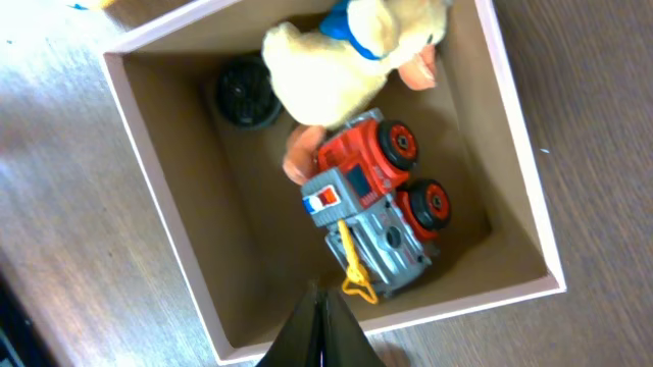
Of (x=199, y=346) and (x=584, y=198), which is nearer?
(x=584, y=198)

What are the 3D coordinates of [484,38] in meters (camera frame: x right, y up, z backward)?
(0.076, 0.068, -0.156)

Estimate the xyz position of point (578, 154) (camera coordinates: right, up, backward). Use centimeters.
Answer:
(18.6, 2.0, -24.0)

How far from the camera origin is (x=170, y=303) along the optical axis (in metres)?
0.305

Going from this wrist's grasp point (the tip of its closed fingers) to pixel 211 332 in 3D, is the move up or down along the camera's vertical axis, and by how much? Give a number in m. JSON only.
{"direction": "down", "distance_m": 0.055}

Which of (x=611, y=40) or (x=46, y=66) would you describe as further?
(x=46, y=66)

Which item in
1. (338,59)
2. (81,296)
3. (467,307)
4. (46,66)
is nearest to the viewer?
(467,307)

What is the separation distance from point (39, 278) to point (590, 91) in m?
0.507

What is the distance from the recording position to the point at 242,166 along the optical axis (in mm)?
276

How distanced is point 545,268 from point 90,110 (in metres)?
0.360

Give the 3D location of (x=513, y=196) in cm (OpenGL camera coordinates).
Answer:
(10.4, -0.8, -18.0)

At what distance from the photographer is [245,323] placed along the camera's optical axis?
0.224 m

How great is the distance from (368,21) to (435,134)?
112 millimetres

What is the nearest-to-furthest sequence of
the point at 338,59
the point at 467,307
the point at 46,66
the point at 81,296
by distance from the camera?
the point at 467,307
the point at 338,59
the point at 46,66
the point at 81,296

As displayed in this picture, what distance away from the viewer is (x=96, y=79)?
0.288 metres

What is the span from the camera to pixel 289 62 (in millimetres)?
203

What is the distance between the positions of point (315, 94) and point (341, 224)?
0.269ft

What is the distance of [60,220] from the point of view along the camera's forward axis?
0.312m

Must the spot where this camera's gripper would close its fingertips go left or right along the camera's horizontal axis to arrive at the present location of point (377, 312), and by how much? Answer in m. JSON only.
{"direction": "right", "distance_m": 0.030}

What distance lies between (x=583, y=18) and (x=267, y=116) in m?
0.233

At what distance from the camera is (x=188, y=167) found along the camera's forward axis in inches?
8.51

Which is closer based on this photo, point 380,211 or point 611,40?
point 380,211

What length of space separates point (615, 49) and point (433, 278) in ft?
0.673

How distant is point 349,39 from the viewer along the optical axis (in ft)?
0.614

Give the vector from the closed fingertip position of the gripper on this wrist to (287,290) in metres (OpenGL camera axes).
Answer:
(-0.030, -0.055, -0.182)

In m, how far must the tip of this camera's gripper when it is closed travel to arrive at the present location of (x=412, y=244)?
0.120

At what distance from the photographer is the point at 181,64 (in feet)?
0.718
